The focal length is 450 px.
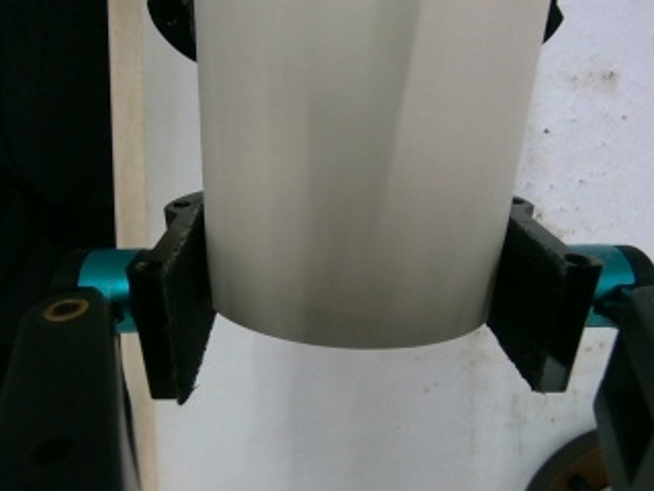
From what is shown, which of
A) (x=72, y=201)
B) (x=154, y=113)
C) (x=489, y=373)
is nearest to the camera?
(x=154, y=113)

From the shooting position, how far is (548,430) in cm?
21.1

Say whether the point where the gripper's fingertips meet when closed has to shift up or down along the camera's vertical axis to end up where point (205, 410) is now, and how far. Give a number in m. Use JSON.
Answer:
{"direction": "down", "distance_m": 0.065}

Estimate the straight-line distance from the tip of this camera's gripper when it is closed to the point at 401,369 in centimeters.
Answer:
10.6

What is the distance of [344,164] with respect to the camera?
6.1cm

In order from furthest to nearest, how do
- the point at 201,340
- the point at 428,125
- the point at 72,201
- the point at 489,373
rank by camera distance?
the point at 72,201 → the point at 489,373 → the point at 201,340 → the point at 428,125

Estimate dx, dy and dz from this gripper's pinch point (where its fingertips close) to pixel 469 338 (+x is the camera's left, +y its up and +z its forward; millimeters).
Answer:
(-61, -36, 93)

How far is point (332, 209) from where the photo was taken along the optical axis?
6.3cm

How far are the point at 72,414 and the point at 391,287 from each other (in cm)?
4.3

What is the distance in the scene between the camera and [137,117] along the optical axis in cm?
18.4

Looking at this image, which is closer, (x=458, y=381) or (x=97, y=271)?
(x=97, y=271)

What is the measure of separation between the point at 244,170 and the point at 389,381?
15.8cm

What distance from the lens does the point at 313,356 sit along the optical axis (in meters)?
0.196

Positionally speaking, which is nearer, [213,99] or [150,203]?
[213,99]

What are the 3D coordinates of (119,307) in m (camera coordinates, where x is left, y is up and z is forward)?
(0.034, -0.010, 0.071)

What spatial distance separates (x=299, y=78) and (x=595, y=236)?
0.201m

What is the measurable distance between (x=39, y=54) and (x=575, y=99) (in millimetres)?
319

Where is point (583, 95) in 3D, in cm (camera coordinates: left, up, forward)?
(-11.9, 7.0, 21.0)

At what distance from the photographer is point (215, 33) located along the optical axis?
0.065 m

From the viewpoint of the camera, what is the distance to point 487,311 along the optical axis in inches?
3.17

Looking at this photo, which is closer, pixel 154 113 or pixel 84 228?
pixel 154 113

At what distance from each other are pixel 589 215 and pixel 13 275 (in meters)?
0.349

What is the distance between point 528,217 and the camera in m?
0.084

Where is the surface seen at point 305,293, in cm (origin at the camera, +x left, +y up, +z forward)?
(0.3, -0.7, 6.6)

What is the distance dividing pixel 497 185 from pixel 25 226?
0.332 m

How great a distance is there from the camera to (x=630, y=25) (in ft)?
0.695

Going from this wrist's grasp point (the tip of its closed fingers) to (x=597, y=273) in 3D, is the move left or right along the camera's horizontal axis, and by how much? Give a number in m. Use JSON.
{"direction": "right", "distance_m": 0.035}
